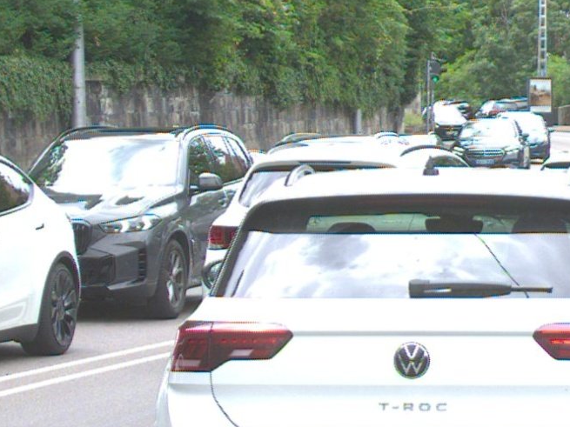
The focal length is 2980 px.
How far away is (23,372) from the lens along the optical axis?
21.0 m

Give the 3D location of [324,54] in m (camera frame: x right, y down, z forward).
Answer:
(0.83, -3.34, 63.08)

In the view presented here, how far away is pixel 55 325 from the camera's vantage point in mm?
22436

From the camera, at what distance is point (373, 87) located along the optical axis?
70.3 m

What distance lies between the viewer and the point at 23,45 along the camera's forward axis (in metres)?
41.1

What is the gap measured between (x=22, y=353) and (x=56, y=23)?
2064cm

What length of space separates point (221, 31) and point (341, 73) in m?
14.1

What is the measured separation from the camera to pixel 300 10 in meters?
57.4

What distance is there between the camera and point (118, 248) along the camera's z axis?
26540 mm

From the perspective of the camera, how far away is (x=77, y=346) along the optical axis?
22796 millimetres

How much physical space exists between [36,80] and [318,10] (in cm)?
1854

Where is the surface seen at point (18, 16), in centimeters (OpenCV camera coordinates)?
(-363, -268, 4096)

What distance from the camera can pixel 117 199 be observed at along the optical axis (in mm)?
27294

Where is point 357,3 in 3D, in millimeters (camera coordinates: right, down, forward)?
(1581, -4592, 65450)

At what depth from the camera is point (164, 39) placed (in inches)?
1896
